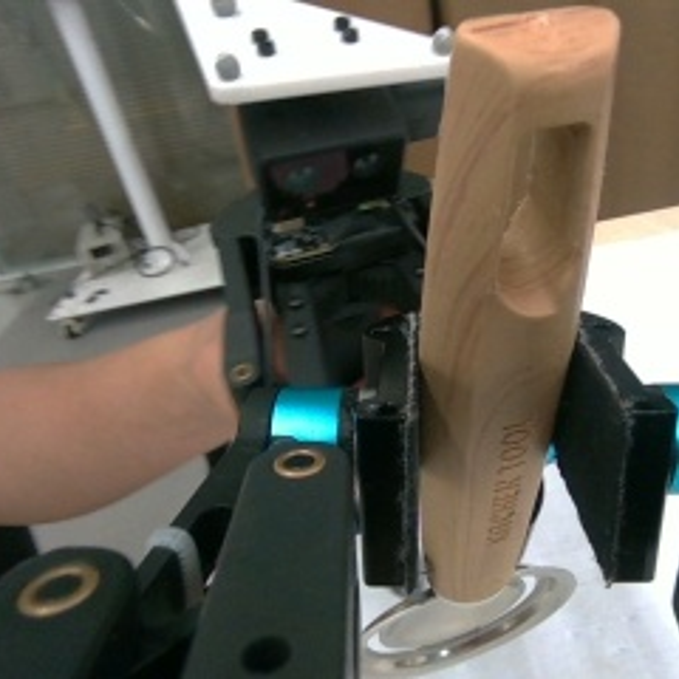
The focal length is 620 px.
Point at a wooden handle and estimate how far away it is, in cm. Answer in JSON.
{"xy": [536, 60], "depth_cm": 6.4}
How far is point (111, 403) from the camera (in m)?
0.318
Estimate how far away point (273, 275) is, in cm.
17.8
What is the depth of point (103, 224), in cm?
269.4
